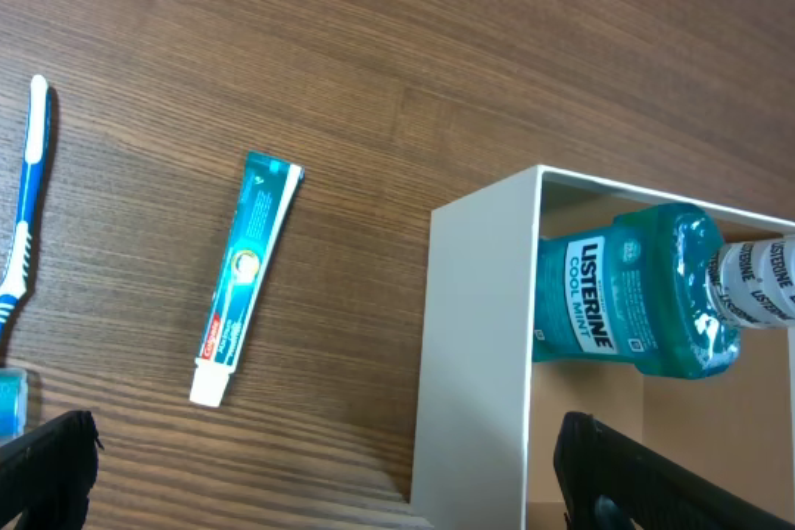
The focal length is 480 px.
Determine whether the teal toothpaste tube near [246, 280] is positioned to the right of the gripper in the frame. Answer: Nope.
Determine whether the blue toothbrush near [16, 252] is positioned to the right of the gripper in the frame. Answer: Nope.
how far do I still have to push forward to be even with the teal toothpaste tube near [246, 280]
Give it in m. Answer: 0.157
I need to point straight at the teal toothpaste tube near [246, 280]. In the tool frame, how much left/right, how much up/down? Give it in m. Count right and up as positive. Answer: -0.044, -0.048
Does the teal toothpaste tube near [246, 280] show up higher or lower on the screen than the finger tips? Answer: Higher.
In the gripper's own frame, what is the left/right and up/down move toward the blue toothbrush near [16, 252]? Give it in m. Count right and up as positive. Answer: -0.154, -0.025
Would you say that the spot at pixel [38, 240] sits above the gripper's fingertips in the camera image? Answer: Yep.
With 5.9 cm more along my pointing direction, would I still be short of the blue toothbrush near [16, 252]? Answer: Yep.
